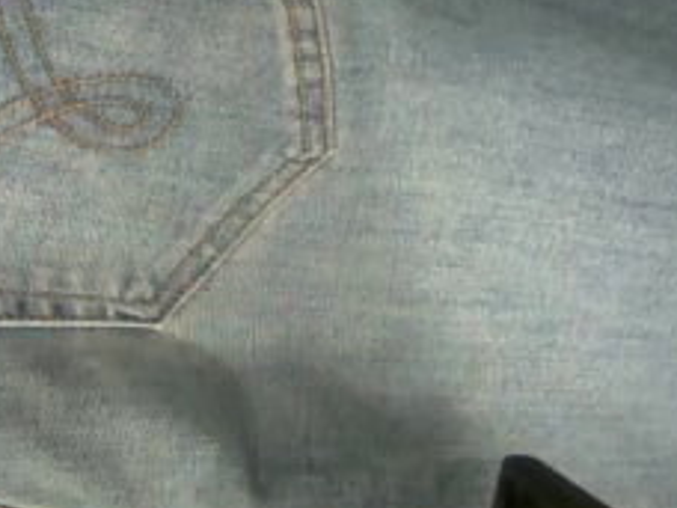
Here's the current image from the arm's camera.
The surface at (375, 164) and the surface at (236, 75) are 4.8 cm apart.
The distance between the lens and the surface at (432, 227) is 28.5 cm.
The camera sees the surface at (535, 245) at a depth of 29.8 cm.
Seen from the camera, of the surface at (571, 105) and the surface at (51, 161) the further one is the surface at (571, 105).
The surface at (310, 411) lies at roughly 28.7 cm from the camera.
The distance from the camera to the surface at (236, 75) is 25.3 cm.
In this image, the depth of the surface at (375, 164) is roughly 27.4 cm.
